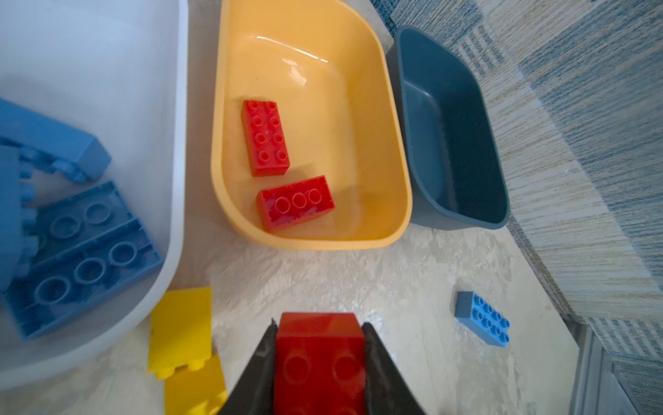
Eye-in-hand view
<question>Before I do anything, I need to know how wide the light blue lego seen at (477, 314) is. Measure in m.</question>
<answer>0.035 m</answer>
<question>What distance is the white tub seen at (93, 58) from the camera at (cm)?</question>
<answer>18.3 cm</answer>
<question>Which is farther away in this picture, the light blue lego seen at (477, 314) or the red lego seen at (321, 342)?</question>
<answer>the light blue lego</answer>
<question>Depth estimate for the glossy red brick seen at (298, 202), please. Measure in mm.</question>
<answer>206 mm</answer>
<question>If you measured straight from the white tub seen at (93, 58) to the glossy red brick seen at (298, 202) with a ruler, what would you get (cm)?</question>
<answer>19.3 cm</answer>
